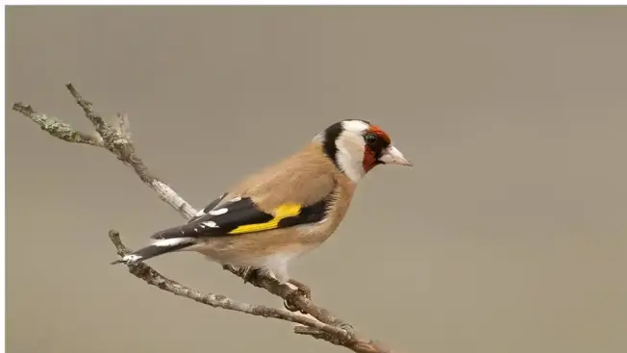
How wide is the bird located at x=283, y=203, so I know how far to open the claw?
(a) 5.5 cm
(b) 11.0 cm
=> a
What is the true length of the bird located at x=283, y=203, not its size in pixels?
(a) 3.3 cm
(b) 8.1 cm
(c) 5.2 cm
(d) 12.5 cm
=> d
The bird located at x=283, y=203 is how far from the thin twig located at x=221, y=300?
(a) 12.6 cm
(b) 7.2 cm
=> b
From this vantage point, how far off is the bird located at x=283, y=203?
(a) 80.3 cm
(b) 51.0 cm
=> b
What's the depth to the thin twig located at x=221, y=300?
(a) 24.4 cm
(b) 13.2 cm
(c) 45.1 cm
(d) 83.6 cm
=> c
